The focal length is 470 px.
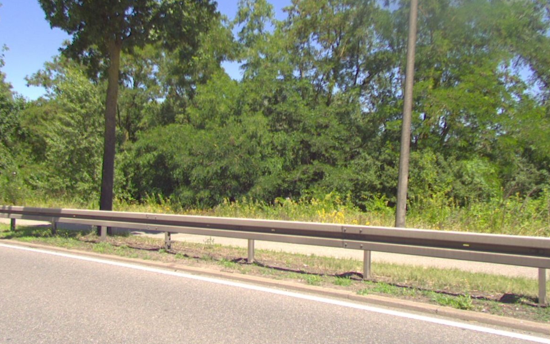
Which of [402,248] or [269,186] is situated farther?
[269,186]

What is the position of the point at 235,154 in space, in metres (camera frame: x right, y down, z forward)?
(-1.72, -0.75, 20.17)

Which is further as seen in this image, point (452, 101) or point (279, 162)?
point (279, 162)

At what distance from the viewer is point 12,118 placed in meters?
42.0

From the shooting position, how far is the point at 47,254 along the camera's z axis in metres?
8.93

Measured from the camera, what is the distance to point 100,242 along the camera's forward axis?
983 centimetres

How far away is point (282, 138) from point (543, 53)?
35.5 feet

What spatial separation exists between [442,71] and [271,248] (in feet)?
40.9

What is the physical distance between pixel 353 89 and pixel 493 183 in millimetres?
7025

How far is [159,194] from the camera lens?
26.6 metres

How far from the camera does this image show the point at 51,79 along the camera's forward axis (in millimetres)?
28888

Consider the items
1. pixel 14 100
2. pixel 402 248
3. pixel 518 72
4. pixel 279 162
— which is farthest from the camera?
pixel 14 100

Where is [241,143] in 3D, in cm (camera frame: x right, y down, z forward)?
(-147, -117, 2011)

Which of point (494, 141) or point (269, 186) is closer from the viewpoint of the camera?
point (269, 186)

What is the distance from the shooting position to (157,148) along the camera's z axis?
27.8m

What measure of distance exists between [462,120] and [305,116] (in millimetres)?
6441

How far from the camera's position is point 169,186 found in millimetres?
27051

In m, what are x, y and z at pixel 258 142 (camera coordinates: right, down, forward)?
(-0.74, -1.26, 20.77)

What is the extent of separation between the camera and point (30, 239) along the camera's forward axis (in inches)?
406

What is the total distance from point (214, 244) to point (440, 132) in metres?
13.2

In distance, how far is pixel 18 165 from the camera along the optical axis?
28988mm

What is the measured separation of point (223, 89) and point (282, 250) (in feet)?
50.3

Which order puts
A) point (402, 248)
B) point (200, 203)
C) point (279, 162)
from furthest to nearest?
point (279, 162) → point (200, 203) → point (402, 248)
